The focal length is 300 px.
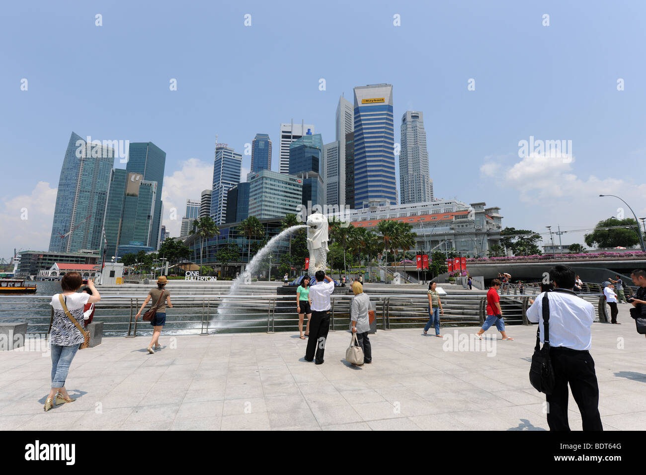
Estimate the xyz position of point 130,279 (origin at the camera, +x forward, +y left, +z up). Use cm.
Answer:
(6144, 3988, -870)

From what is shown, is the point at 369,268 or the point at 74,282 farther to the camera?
the point at 369,268

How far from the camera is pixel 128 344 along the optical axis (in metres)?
8.82

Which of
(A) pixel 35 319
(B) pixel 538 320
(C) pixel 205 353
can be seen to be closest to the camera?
(B) pixel 538 320

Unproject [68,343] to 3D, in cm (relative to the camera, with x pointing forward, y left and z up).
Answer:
(445, 382, -159)

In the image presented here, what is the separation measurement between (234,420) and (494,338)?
9.68 m

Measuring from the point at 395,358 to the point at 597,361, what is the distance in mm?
4757

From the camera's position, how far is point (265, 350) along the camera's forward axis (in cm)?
829

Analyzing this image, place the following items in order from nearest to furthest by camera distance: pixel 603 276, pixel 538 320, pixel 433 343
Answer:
pixel 538 320 < pixel 433 343 < pixel 603 276

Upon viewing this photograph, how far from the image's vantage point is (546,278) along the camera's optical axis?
10227mm

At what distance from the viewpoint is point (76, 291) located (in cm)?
487

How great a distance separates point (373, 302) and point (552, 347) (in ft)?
25.8

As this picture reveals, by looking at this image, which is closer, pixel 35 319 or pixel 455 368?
pixel 455 368

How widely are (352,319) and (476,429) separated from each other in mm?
3354

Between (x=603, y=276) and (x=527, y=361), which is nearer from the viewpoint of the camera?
(x=527, y=361)

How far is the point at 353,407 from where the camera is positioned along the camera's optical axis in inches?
174

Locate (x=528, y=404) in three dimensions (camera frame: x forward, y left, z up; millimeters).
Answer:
(4539, -3144, -2559)

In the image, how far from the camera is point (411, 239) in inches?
2547

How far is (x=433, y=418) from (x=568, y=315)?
2.16 m

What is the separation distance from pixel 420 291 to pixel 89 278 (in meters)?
36.4

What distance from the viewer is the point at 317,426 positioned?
379 centimetres

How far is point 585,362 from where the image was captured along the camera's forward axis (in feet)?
10.1

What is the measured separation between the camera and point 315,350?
23.2ft
